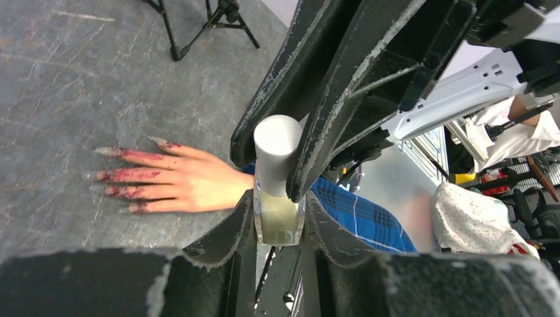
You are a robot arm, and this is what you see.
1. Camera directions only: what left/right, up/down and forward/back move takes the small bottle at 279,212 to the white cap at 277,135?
0.0 in to the left; 1.1 in up; 1.0 in back.
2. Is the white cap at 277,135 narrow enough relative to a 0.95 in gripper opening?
Yep.
